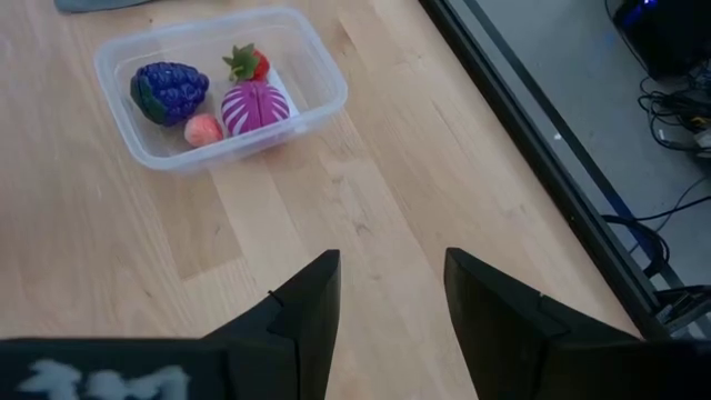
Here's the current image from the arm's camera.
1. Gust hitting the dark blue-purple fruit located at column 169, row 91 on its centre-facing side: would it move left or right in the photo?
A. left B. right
A
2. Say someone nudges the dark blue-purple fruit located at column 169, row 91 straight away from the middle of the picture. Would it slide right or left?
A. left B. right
A
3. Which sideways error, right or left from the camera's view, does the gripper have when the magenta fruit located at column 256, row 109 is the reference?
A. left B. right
B
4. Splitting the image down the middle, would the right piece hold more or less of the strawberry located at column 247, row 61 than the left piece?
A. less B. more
A
